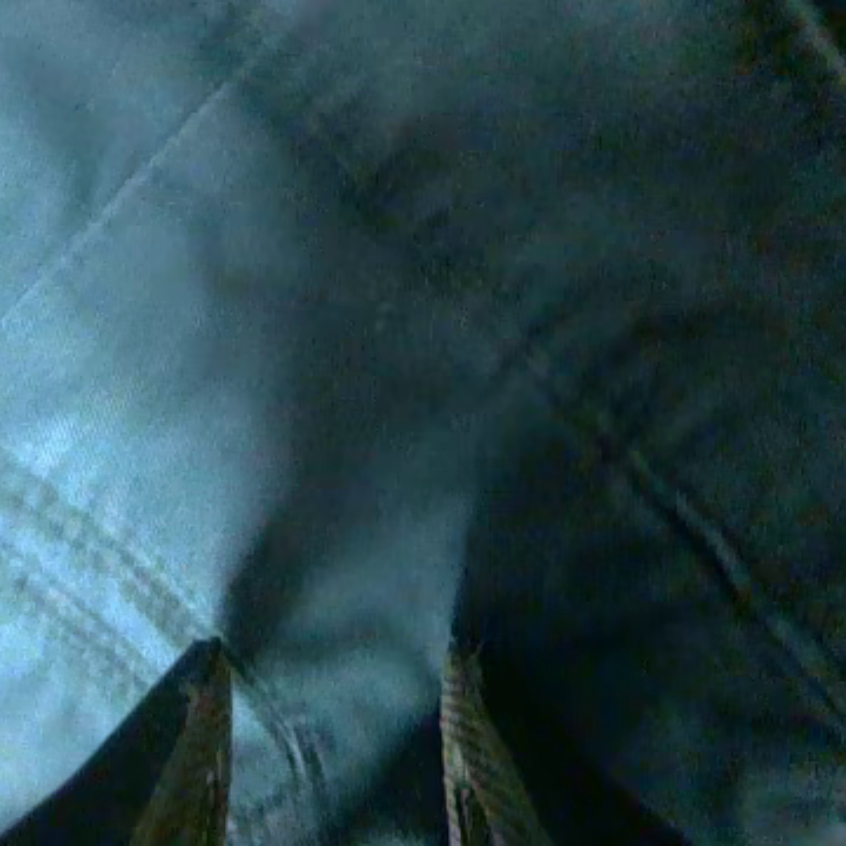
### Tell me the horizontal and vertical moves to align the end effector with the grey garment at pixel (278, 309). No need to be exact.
left 7 mm / up 44 mm

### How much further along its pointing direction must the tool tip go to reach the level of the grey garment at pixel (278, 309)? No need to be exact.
around 21 mm

